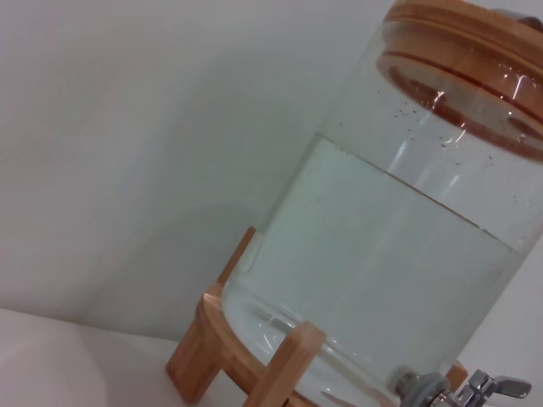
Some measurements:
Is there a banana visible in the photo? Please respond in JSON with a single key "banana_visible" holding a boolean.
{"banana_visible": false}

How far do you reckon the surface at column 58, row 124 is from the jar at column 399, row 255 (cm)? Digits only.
24.1

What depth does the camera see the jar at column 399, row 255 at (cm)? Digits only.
27.4

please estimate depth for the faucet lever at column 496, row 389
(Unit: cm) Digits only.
28.7

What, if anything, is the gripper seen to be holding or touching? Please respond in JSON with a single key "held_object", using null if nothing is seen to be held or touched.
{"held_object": null}

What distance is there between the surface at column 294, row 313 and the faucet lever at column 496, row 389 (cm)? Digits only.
11.7

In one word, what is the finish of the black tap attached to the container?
Silver

